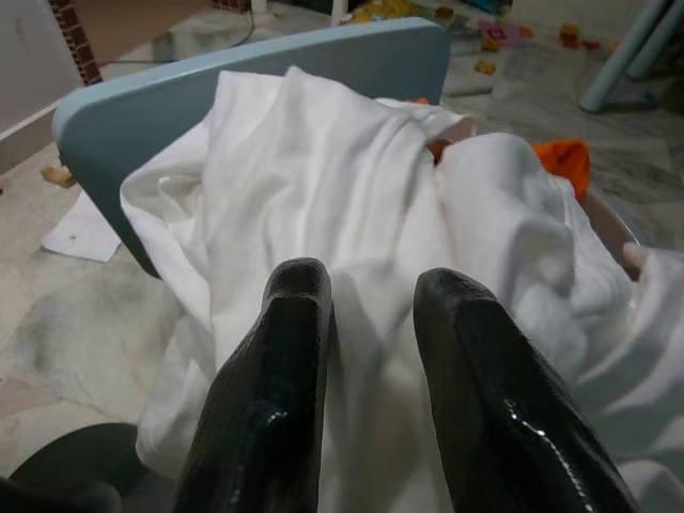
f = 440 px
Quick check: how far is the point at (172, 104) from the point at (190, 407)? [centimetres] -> 21.9
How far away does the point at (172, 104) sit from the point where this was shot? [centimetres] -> 31.6
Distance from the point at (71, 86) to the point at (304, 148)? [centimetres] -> 133.7
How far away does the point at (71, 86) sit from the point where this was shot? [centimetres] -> 121.1
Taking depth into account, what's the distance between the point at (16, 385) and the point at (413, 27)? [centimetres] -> 90.5
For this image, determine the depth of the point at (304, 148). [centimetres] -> 19.3
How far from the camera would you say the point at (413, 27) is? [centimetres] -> 40.4
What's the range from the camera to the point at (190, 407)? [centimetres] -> 21.3
